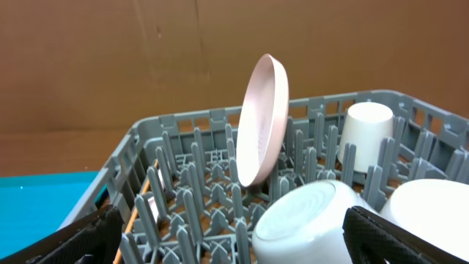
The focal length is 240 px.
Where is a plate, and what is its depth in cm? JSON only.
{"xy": [260, 121], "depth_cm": 38.6}
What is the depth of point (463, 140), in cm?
32.5
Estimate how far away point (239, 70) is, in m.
0.580
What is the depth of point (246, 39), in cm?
54.7
